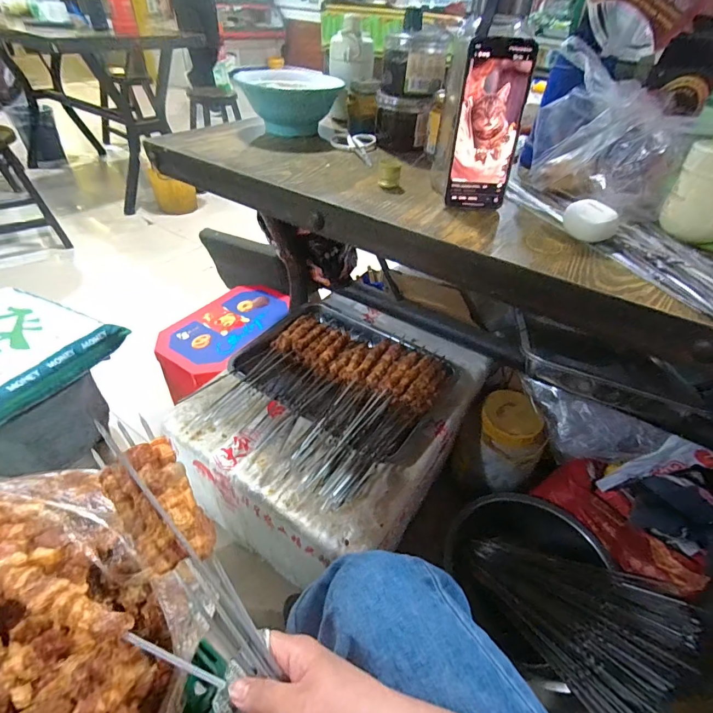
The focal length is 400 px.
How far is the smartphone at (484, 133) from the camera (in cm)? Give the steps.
Opposite edges: (505, 36), (475, 208)
Actual size parallel to the image plane ≈ 20.0 cm
Apparent size = √((505 - 475)² + (208 - 36)²) = 175 px
Distance = focal length × actual size / apparent size = 400 × 20.0 / 175 = 45.7 cm
